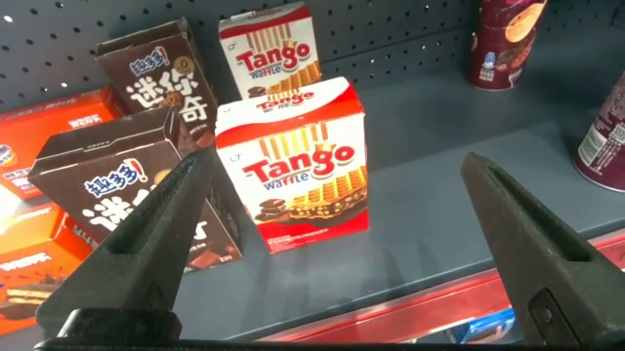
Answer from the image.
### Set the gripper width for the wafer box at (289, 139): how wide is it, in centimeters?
Approximately 9.5 centimeters.

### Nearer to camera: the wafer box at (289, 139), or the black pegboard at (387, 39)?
Should be the wafer box.

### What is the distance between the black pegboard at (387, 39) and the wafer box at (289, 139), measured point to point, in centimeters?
28.1 centimeters or so.

